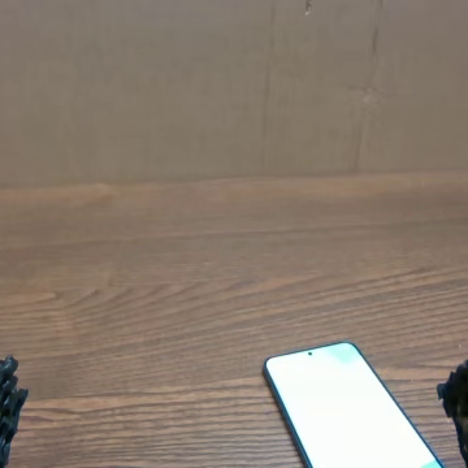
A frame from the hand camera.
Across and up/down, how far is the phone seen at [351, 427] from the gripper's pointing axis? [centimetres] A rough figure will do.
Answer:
right by 8 centimetres and down by 15 centimetres
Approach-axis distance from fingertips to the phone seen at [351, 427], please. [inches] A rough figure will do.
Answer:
5 inches
